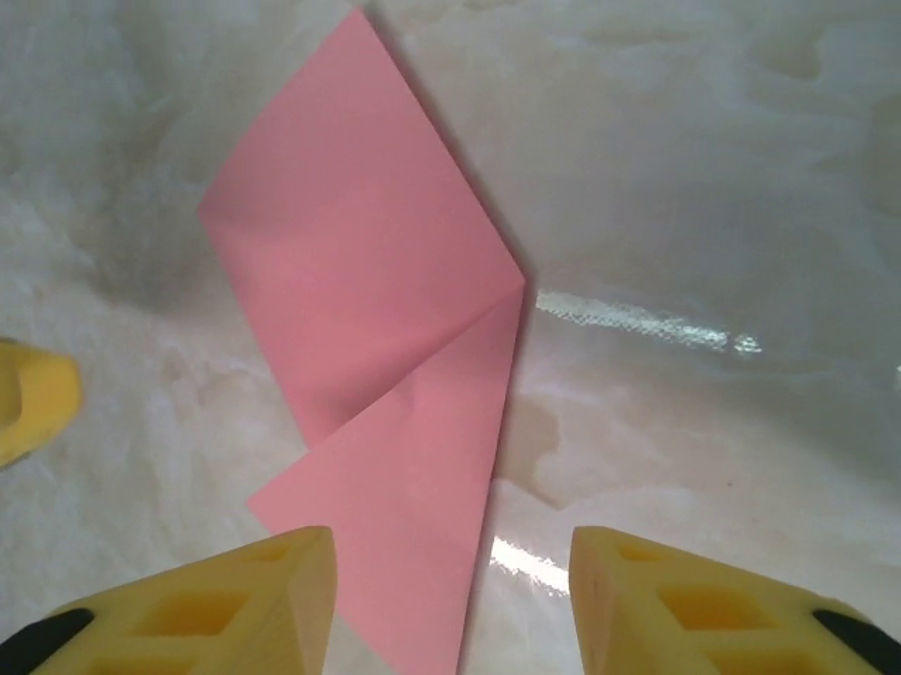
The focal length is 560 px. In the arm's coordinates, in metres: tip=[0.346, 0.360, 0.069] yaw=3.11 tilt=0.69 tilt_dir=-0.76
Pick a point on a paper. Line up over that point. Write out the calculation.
Paper: at (369, 303)
Spot straight below the gripper: (567, 478)
Error right in the picture ≈ -0.062 m
Error up in the picture ≈ 0.047 m
Picture right, in the arm's axes = (cos(yaw), sin(yaw)) = (cos(3.11), sin(3.11)) = (-1.000, 0.032)
Picture up, in the arm's axes = (-sin(yaw), cos(yaw)) = (-0.032, -1.000)
Move = error right · picture right + error up · picture up = -0.062 · (-1.000, 0.032) + 0.047 · (-0.032, -1.000) = (0.060, -0.049) m
Goal = tip + move = (0.346, 0.360) + (0.060, -0.049) = (0.406, 0.311) m
Length of the move = √(0.060² + (-0.049)²) = 0.077 m
Lined up already (within 0.02 m)? 0.077 ≥ 0.02, so no
